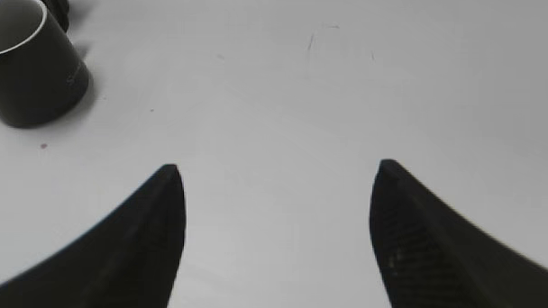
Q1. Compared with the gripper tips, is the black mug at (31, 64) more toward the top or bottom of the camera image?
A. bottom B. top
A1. B

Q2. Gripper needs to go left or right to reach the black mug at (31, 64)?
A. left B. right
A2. A

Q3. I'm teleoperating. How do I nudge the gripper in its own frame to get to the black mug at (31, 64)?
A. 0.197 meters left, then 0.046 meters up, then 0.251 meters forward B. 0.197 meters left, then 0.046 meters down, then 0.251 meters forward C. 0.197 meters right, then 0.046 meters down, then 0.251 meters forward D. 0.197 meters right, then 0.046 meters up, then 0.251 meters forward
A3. B

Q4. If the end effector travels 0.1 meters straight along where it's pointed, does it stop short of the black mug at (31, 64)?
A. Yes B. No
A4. A

